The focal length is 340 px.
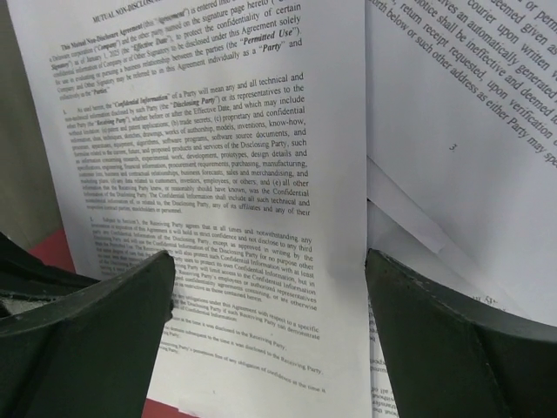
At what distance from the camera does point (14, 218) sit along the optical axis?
0.267 metres

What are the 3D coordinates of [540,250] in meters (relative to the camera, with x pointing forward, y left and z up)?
(0.123, -0.095, -0.014)

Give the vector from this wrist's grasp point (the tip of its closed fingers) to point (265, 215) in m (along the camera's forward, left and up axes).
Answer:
(0.018, 0.003, 0.018)

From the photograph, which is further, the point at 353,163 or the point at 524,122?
the point at 353,163

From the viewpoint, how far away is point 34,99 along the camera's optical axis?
21.4cm

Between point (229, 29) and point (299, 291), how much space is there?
12.6 cm

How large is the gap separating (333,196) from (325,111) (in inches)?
1.42

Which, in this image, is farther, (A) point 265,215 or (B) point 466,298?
(A) point 265,215

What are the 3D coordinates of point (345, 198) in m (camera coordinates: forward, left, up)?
(0.148, -0.029, 0.006)

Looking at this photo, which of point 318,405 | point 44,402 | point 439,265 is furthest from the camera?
point 318,405

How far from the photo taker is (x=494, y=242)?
0.420ft

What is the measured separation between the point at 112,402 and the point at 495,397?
9.3 cm

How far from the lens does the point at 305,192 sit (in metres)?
0.155

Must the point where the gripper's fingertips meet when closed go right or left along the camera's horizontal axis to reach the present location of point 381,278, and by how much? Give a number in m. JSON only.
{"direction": "right", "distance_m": 0.043}

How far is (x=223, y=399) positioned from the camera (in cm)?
22.3

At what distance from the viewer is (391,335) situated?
0.390 feet

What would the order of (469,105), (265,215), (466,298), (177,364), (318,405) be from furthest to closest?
1. (177,364)
2. (318,405)
3. (265,215)
4. (469,105)
5. (466,298)

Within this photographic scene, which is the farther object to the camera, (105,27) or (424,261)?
(105,27)

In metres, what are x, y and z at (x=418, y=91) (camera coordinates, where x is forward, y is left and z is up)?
(0.124, -0.051, 0.044)

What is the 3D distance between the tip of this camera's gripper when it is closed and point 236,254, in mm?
38

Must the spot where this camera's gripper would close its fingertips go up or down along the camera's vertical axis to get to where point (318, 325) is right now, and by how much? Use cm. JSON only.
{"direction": "down", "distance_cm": 3.8}

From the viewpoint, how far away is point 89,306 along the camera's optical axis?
0.084 metres

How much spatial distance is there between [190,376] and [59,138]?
0.178 metres

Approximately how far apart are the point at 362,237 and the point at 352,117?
5.1cm

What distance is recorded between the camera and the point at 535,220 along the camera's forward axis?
121 mm

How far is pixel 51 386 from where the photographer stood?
0.219 ft

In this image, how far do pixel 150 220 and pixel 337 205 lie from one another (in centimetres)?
11.4
